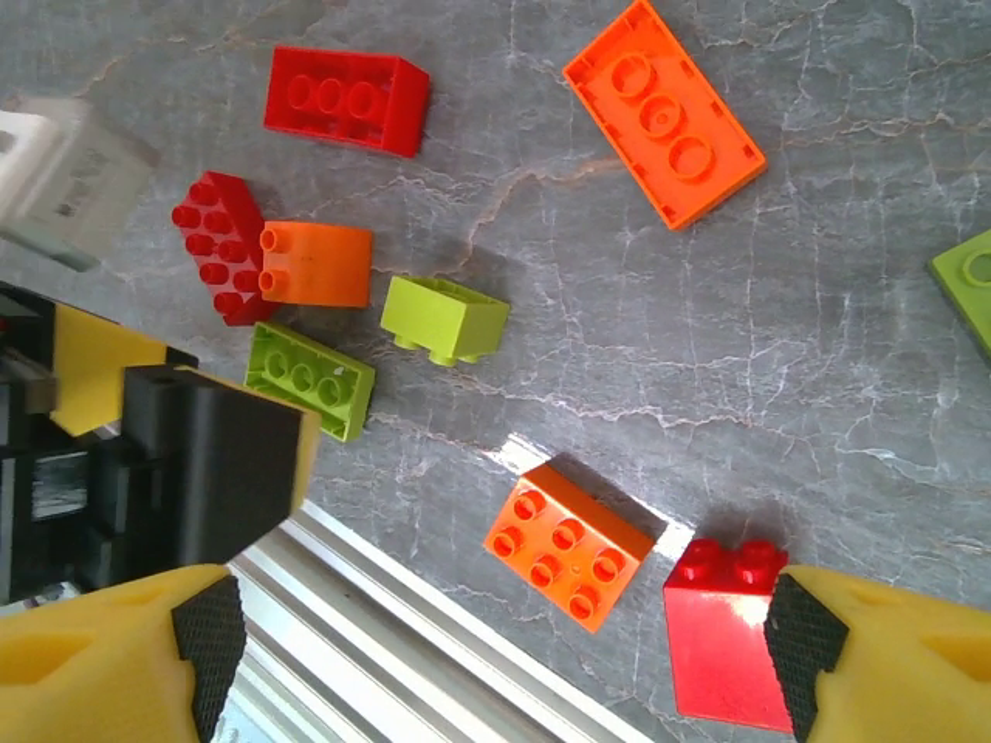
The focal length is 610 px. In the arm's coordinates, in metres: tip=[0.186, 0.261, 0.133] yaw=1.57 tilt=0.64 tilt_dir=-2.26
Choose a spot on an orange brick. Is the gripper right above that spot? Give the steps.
Orange brick: pixel (559, 540)
Where the gripper would land: (685, 454)
Error right in the picture ≈ -0.036 m
Error up in the picture ≈ -0.029 m
Picture right, in the arm's axes = (cos(yaw), sin(yaw)) = (cos(1.57), sin(1.57)) = (0.001, 1.000)
Picture up, in the arm's axes = (-sin(yaw), cos(yaw)) = (-1.000, 0.001)
Move = error right · picture right + error up · picture up = -0.036 · (0.001, 1.000) + (-0.029) · (-1.000, 0.001) = (0.029, -0.036) m
Target = tip + move = (0.186, 0.261) + (0.029, -0.036) = (0.215, 0.225) m
Distance to move = √(0.029² + (-0.036)²) = 0.046 m
Lined up (within 0.02 m)? 0.046 ≥ 0.02, so no
